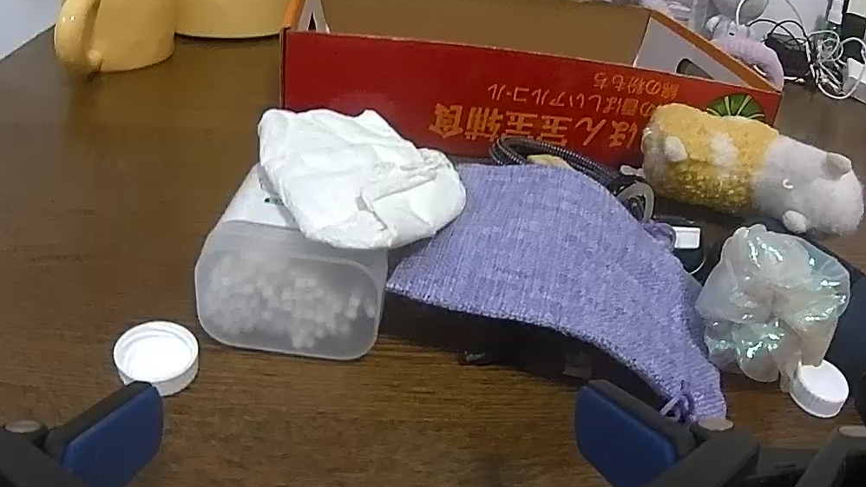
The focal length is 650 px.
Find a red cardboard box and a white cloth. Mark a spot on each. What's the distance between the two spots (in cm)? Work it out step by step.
Red cardboard box: at (458, 64), depth ≈ 34.5 cm
White cloth: at (357, 186), depth ≈ 22.9 cm
Offset across the image ≈ 9.1 cm
Depth offset = 34.5 - 22.9 = 11.6 cm
Total distance = √(offset across the image² + depth offset²) = √(9.1² + 11.6²) = 14.7 cm
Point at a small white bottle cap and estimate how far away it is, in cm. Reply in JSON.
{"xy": [159, 354], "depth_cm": 21.0}
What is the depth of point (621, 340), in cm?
20.0
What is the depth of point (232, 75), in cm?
47.4
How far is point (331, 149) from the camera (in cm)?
25.3
